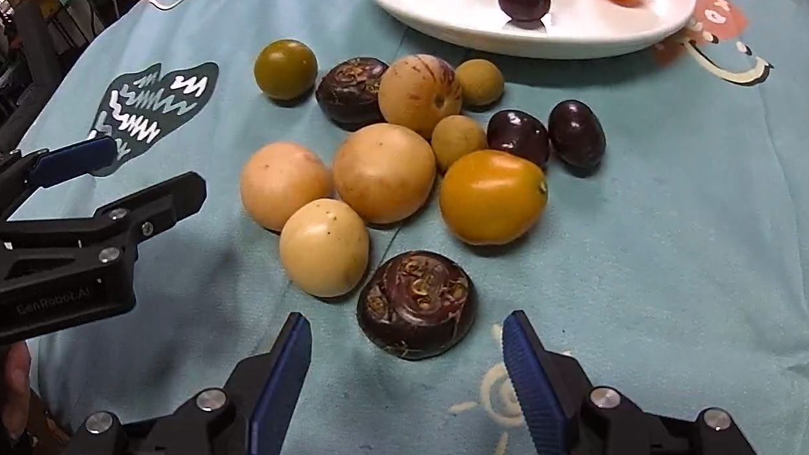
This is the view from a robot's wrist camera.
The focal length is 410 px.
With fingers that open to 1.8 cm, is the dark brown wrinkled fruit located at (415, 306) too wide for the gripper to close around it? Yes.
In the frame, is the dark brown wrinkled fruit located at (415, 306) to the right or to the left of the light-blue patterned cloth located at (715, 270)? Left.
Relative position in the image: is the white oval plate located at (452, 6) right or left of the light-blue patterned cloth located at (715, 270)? Left.
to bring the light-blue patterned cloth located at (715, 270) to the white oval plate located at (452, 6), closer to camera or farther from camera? Farther.
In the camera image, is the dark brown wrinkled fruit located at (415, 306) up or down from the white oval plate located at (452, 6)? Down.
